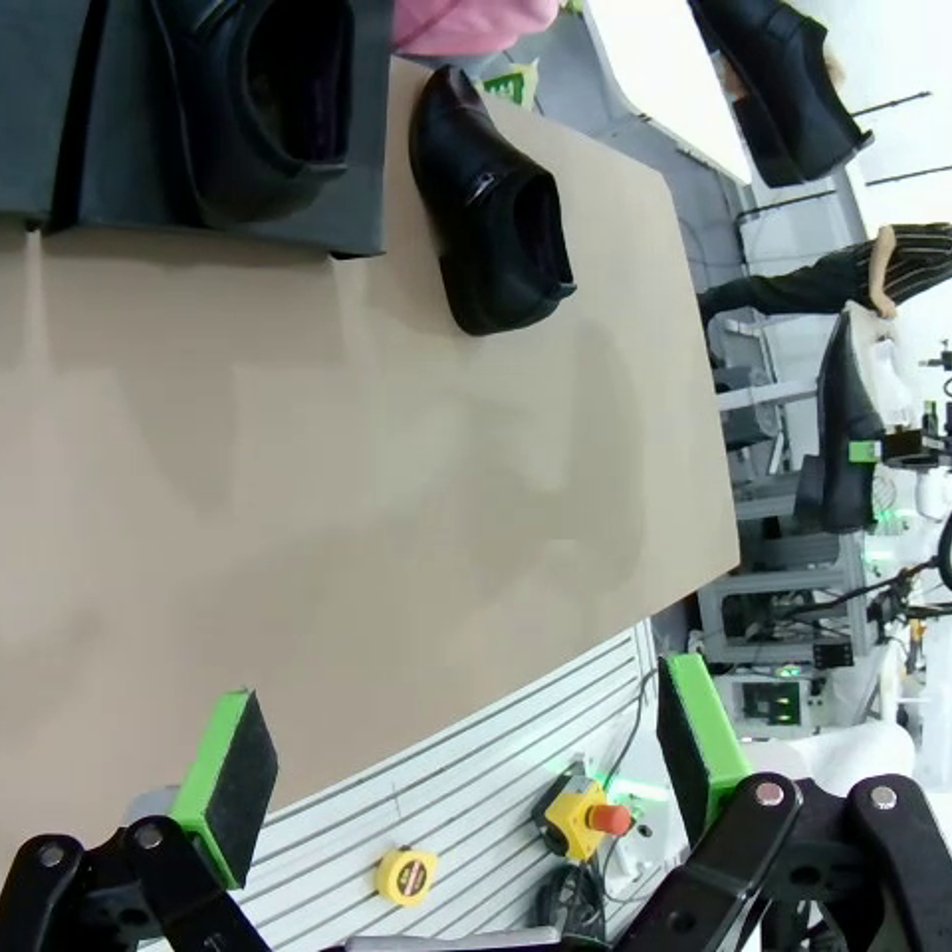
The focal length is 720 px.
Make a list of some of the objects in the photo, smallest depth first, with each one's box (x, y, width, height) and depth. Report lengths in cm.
black shoe box: [54, 0, 339, 256]; 33.3 cm
black leather shoe: [149, 0, 204, 228]; 34.6 cm
black leather shoe: [409, 65, 166, 270]; 55.6 cm
yellow tape measure: [377, 847, 59, 59]; 65.0 cm
black leather shoe: [795, 313, 90, 221]; 74.8 cm

